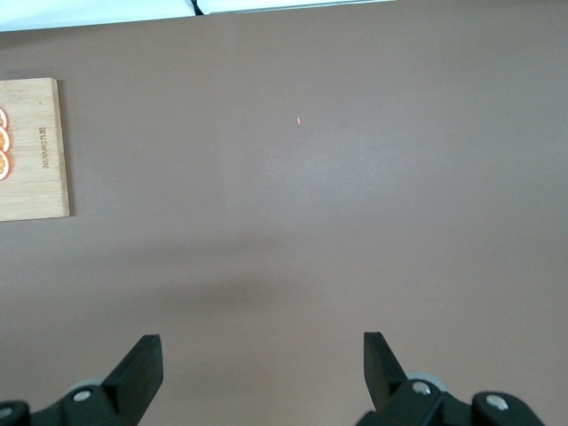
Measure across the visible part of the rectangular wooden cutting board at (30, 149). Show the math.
Real size ≈ 23.6 cm
Endpoints: (26, 79), (35, 218)
Size in pixels = √((35 - 26)² + (218 - 79)²) = 139 px
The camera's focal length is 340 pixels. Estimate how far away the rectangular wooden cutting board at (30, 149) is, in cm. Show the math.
Distance = focal length × real size / size in pixels = 340 × 23.6 / 139 = 57.7 cm
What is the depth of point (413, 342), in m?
0.615
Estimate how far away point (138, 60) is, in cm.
59.1
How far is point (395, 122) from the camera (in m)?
0.595
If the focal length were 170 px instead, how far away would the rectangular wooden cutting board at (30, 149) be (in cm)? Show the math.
Distance = focal length × real size / size in pixels = 170 × 23.6 / 139 = 28.9 cm
